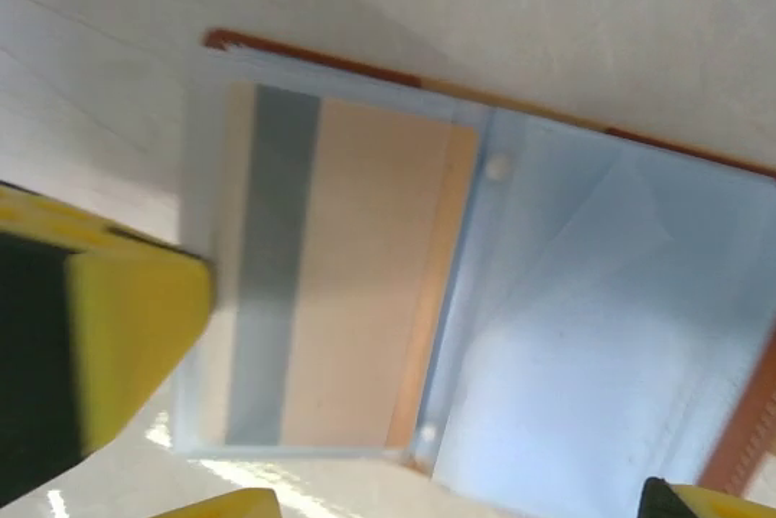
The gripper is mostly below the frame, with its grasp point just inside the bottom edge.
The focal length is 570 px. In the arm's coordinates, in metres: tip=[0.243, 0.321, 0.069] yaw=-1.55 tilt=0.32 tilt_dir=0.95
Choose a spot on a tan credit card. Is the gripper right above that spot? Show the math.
Tan credit card: at (361, 286)
Where the gripper would land: (514, 391)
Gap right in the picture ~ -0.035 m
Gap up in the picture ~ 0.026 m
Picture right, in the arm's axes = (cos(yaw), sin(yaw)) = (cos(-1.55), sin(-1.55)) = (0.021, -1.000)
Picture up, in the arm's axes = (-sin(yaw), cos(yaw)) = (1.000, 0.021)
Move = gap right * picture right + gap up * picture up = -0.035 * (0.021, -1.000) + 0.026 * (1.000, 0.021) = (0.025, 0.036) m
Target = tip + move = (0.243, 0.321) + (0.025, 0.036) = (0.268, 0.357) m
Distance to move = sqrt(0.025**2 + 0.036**2) = 0.044 m
Lined up (within 0.02 m)? 0.044 >= 0.02, so no
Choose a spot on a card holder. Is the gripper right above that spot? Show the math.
Card holder: at (635, 344)
Where the gripper would land: (514, 391)
Gap right in the picture ~ 0.028 m
Gap up in the picture ~ 0.014 m
Picture right, in the arm's axes = (cos(yaw), sin(yaw)) = (cos(-1.55), sin(-1.55)) = (0.021, -1.000)
Picture up, in the arm's axes = (-sin(yaw), cos(yaw)) = (1.000, 0.021)
Move = gap right * picture right + gap up * picture up = 0.028 * (0.021, -1.000) + 0.014 * (1.000, 0.021) = (0.015, -0.028) m
Target = tip + move = (0.243, 0.321) + (0.015, -0.028) = (0.258, 0.293) m
Distance to move = sqrt(0.015**2 + (-0.028)**2) = 0.032 m
Lined up (within 0.02 m)? 0.032 >= 0.02, so no
